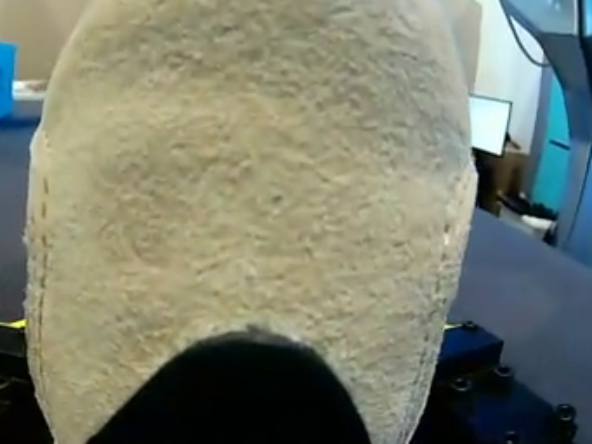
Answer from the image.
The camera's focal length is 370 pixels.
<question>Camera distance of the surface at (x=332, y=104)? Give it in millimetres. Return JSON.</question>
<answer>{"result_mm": 43}</answer>
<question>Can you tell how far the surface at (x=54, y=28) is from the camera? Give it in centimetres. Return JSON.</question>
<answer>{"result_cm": 182.3}</answer>
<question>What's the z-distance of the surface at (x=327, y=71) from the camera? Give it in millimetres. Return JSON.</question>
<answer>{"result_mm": 42}</answer>
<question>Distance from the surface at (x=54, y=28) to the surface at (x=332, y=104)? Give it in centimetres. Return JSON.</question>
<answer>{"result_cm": 271.2}</answer>
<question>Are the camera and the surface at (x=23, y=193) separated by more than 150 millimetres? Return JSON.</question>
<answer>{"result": true}</answer>
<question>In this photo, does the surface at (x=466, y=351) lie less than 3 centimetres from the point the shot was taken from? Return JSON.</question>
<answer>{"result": false}</answer>
